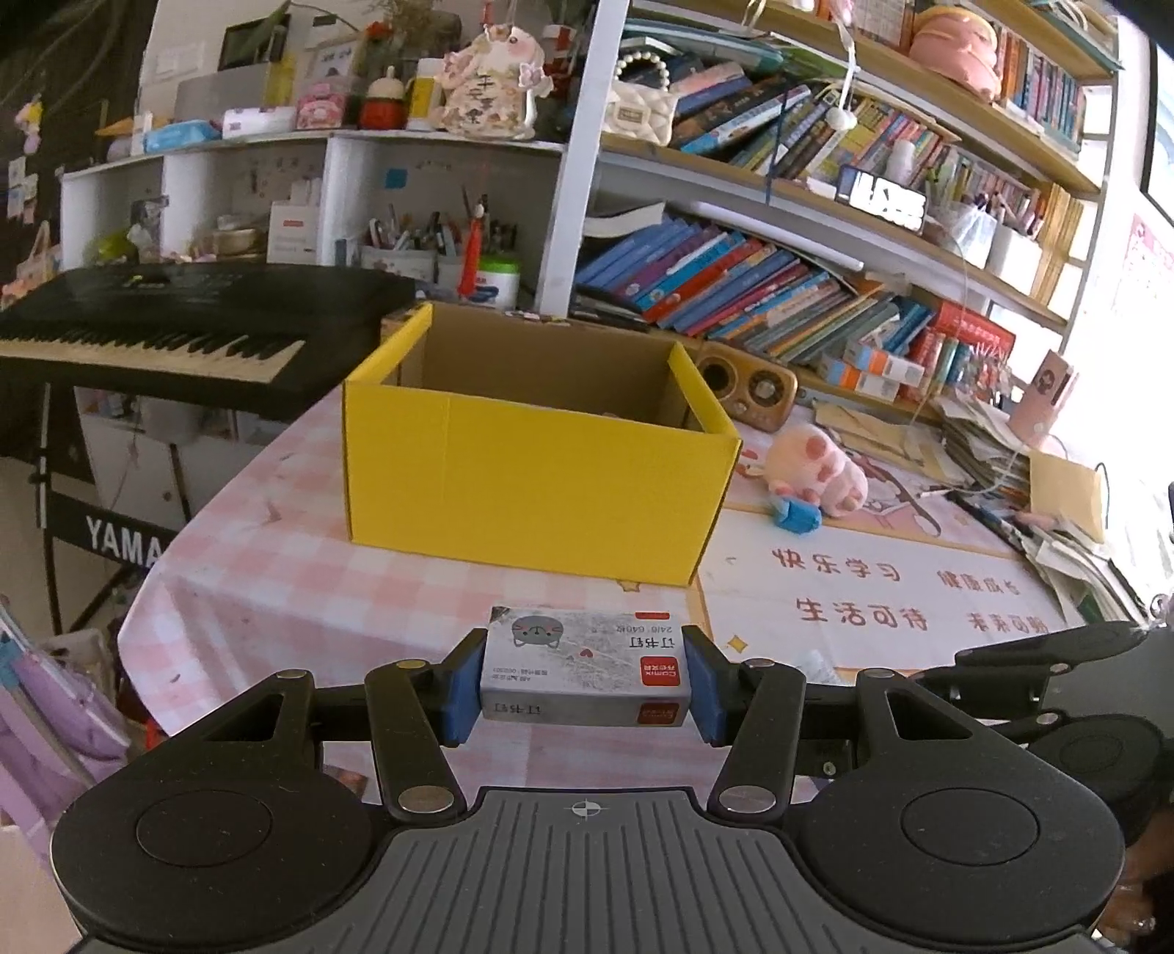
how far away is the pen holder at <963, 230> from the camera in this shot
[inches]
24.9 inches
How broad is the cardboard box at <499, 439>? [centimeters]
23.5 centimeters
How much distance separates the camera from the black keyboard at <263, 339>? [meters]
0.588 meters
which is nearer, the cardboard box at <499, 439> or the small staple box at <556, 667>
the small staple box
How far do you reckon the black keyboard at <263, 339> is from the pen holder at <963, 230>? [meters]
1.031 meters
